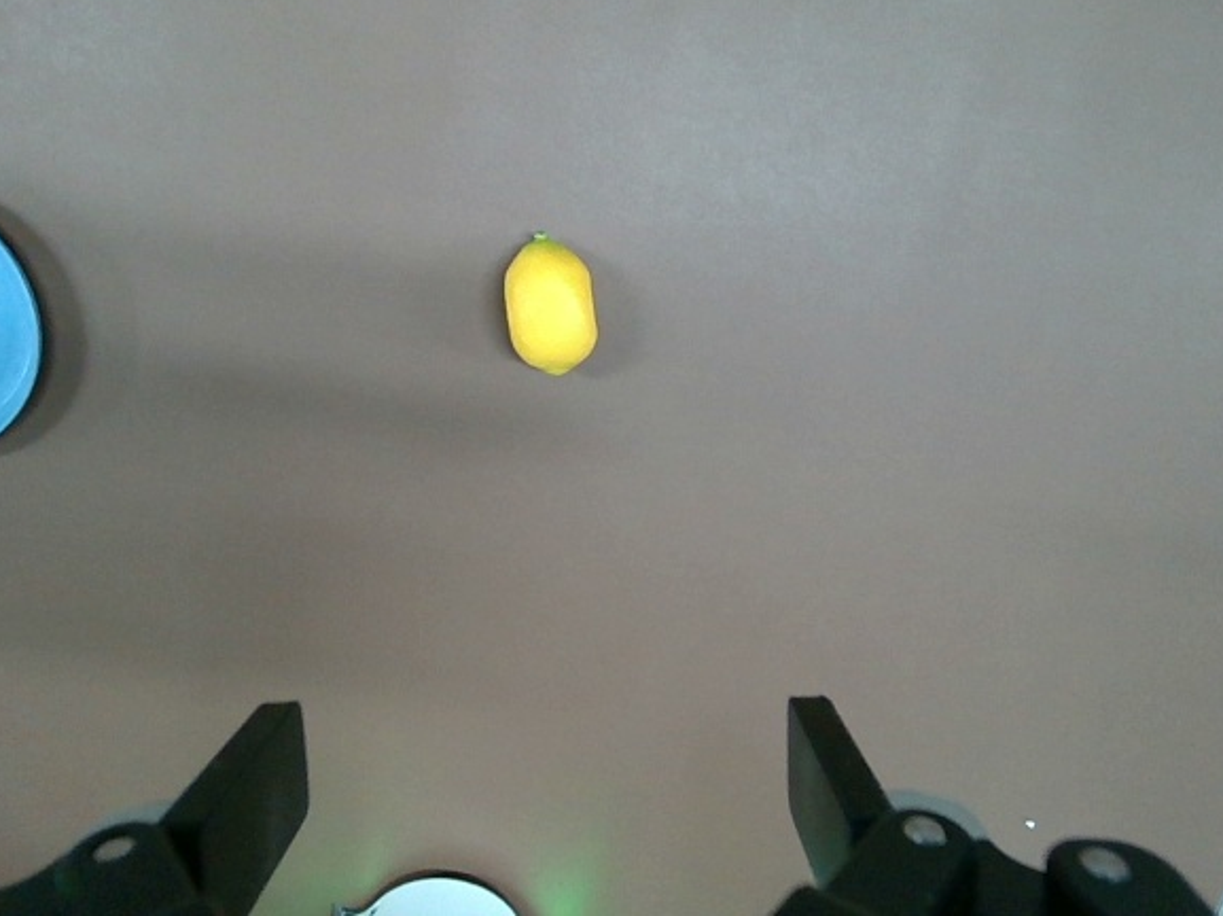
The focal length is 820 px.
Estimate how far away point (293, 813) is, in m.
0.14
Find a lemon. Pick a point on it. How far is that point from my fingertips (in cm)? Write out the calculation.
Where the fingertips would meet: pixel (548, 709), depth ≈ 16.4 cm
Lemon: pixel (547, 285), depth ≈ 51.5 cm
Ahead = object depth − fingertip depth = 51.5 − 16.4 = 35.1 cm
Right of the fingertips ≈ -2.4 cm
Down from the fingertips ≈ -13.8 cm
Total distance = √(ahead² + right² + down²) = √(35.1² + (-2.4)² + (-13.8)²) = 37.8 cm
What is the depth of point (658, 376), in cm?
58.1
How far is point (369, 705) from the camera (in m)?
0.65
